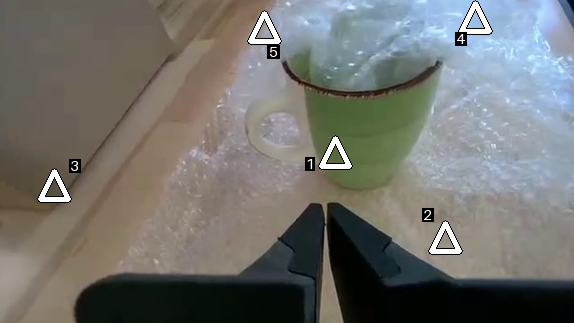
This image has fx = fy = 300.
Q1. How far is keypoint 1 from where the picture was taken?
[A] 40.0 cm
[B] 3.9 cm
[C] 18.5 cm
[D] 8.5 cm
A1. C

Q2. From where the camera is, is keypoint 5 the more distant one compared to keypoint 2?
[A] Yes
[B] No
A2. A

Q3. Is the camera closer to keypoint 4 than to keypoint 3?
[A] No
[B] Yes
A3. A

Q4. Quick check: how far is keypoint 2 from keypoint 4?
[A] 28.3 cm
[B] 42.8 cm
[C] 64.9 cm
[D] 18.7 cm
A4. A

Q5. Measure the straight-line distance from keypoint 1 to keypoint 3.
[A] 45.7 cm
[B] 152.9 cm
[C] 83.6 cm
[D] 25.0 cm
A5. D

